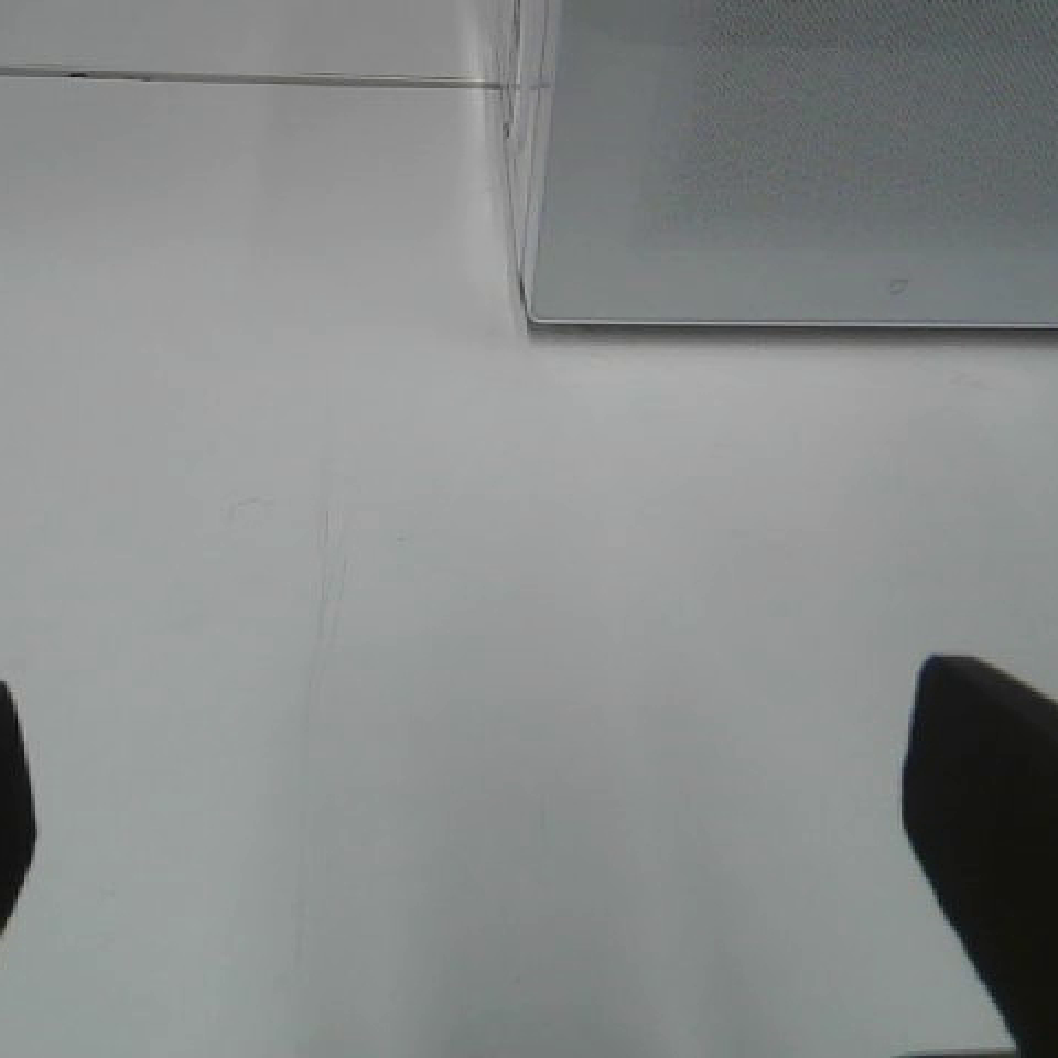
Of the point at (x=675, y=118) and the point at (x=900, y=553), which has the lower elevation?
It's the point at (x=900, y=553).

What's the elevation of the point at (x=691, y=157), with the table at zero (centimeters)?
It's 10.3 centimeters up.

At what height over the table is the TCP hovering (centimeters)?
I'd estimate 24.4 centimeters.

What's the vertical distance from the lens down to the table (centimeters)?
It's 35.5 centimeters up.

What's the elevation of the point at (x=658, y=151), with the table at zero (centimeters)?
It's 10.6 centimeters up.

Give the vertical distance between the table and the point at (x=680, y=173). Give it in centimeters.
Its height is 9.6 centimeters.

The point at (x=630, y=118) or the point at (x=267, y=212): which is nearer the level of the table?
The point at (x=267, y=212) is lower.

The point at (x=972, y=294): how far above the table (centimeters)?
Its height is 2.8 centimeters.

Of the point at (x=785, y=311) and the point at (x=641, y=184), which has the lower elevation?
It's the point at (x=785, y=311).

